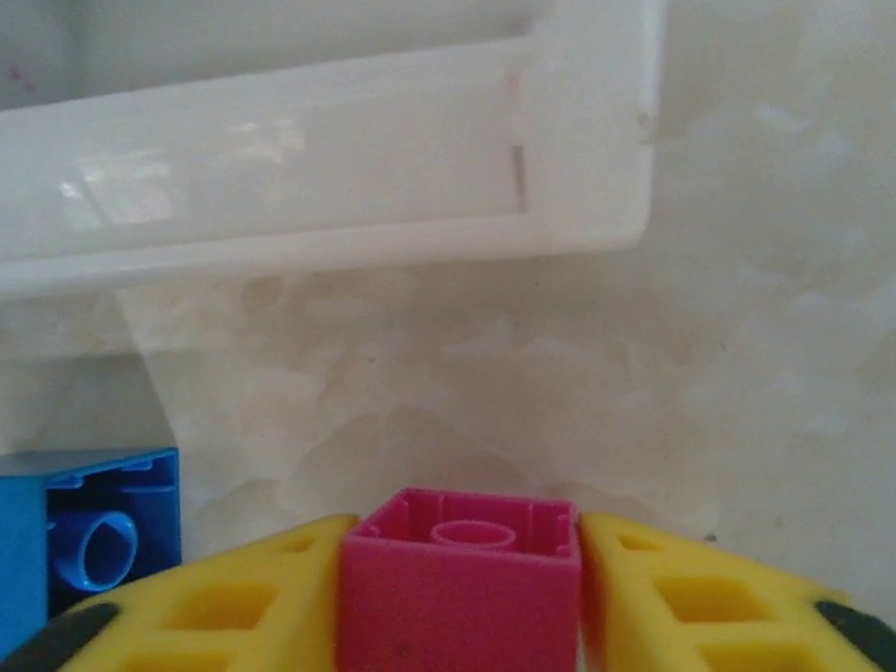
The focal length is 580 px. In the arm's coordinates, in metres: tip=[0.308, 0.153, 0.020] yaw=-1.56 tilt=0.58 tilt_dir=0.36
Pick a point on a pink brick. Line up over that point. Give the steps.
Pink brick: pixel (461, 576)
Spot straight below the gripper: (467, 543)
Offset right in the picture: about 0.003 m
Offset up in the picture: about 0.001 m
Picture right, in the arm's axes = (cos(yaw), sin(yaw)) = (cos(-1.56), sin(-1.56)) = (0.011, -1.000)
Picture up, in the arm's axes = (-sin(yaw), cos(yaw)) = (1.000, 0.011)
Move = offset right * picture right + offset up * picture up = 0.003 * (0.011, -1.000) + 0.001 * (1.000, 0.011) = (0.001, -0.003) m
New position = tip + move = (0.308, 0.153) + (0.001, -0.003) = (0.309, 0.150) m
Distance to move = sqrt(0.001^2 + (-0.003)^2) = 0.003 m
Lined up before moving (within 0.02 m)? 0.003 < 0.02, so yes
